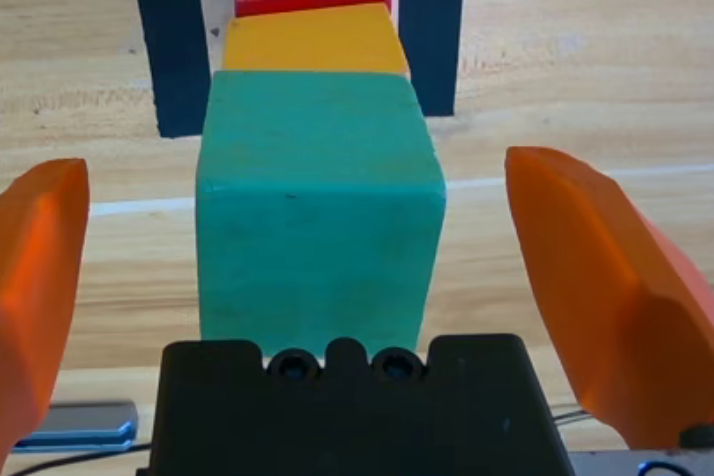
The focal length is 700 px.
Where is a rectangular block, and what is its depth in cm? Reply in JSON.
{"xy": [318, 180], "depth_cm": 11.0}
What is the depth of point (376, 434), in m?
0.067
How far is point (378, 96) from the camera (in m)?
0.131
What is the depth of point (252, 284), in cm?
12.0
